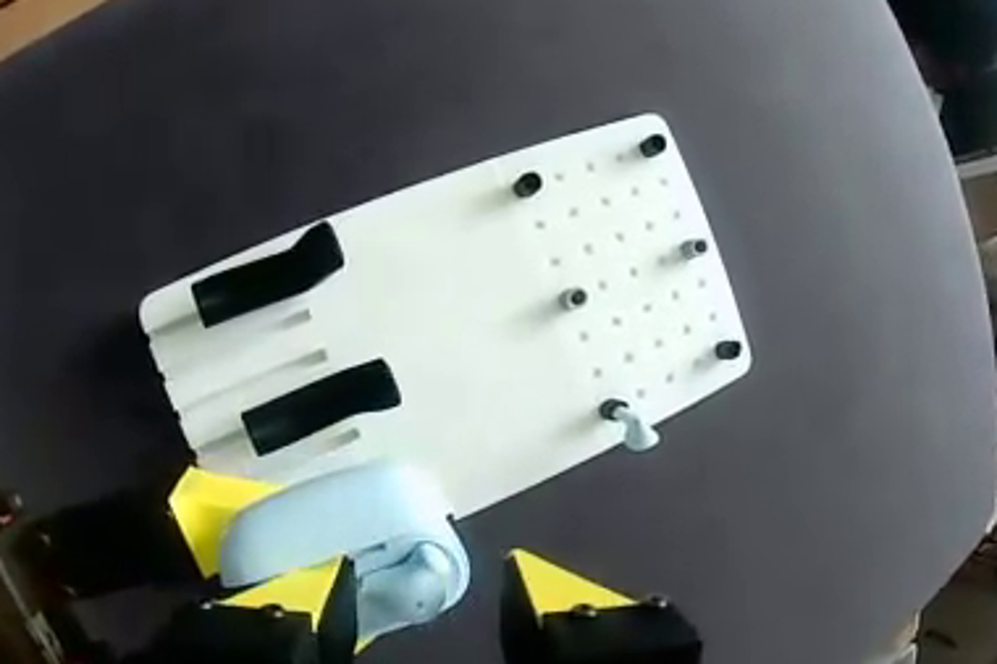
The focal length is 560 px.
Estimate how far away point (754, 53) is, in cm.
29.9
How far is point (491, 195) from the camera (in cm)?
26.5
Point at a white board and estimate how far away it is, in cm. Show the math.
Pixel: (452, 284)
Endpoints: (394, 195), (512, 495)
Size in the image = √((512 - 394)² + (495 - 195)²) = 322 px
Physical size ≈ 15.8 cm
Distance = focal length × physical size / size in the image = 560 × 15.8 / 322 = 27.5 cm
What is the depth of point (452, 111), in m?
0.27
